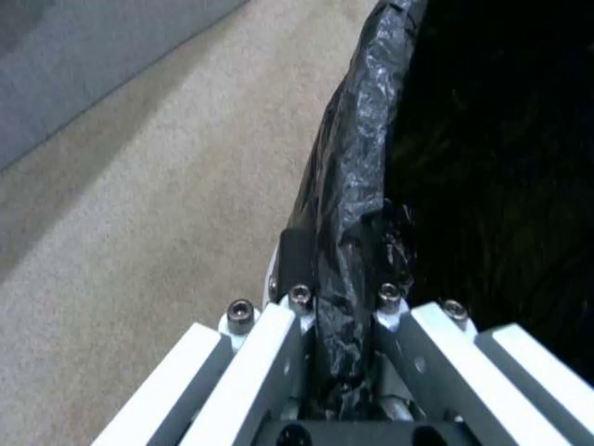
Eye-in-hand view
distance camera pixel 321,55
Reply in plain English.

Estimated at 61.4 centimeters.

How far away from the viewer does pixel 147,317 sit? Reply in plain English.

That's 39.5 centimeters.

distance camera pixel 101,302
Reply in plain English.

Close to 39.6 centimeters.

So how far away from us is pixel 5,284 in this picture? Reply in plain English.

I'd say 39.2 centimeters.

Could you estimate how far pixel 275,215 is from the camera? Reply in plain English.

Close to 47.0 centimeters.

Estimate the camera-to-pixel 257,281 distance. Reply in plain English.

Pixel 257,281 sits about 42.9 centimeters away.

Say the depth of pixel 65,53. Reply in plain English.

Maybe 42.9 centimeters.

